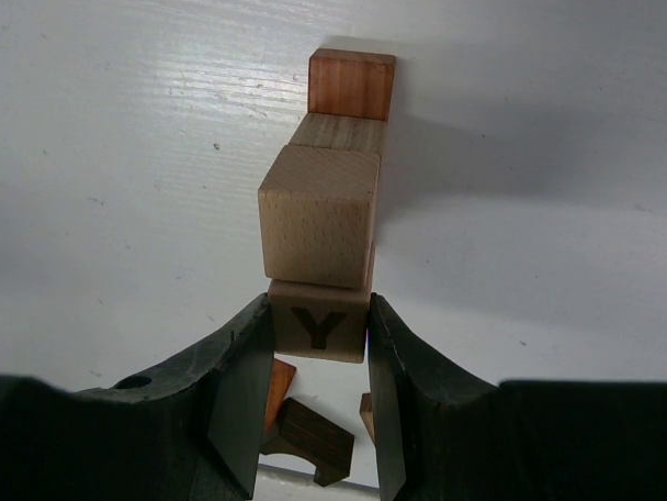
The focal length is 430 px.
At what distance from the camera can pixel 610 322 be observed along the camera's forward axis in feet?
0.695

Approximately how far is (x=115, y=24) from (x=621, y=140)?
19.8 cm

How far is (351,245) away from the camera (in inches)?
4.66

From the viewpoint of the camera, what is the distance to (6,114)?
0.196 metres

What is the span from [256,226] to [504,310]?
0.432 feet

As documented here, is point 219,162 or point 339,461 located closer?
point 219,162

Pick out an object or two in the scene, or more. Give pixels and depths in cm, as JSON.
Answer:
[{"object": "pale cube", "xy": [317, 214], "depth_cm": 11.3}, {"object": "reddish block", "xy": [351, 85], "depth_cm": 15.1}, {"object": "tan block", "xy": [339, 132], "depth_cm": 14.3}]

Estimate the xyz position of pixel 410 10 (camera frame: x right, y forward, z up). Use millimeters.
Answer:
(26, 146, 82)

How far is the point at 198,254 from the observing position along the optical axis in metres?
0.229

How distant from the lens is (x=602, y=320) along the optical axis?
8.34 inches

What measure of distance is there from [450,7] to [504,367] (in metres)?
0.187

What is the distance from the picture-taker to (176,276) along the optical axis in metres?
0.241

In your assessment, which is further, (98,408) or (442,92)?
(442,92)

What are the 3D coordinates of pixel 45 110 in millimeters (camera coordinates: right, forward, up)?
(-129, 192, 63)

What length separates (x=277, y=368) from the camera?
0.270m

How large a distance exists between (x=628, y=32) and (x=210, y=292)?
0.219m

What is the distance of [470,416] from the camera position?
4.1cm

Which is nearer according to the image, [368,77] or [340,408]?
[368,77]
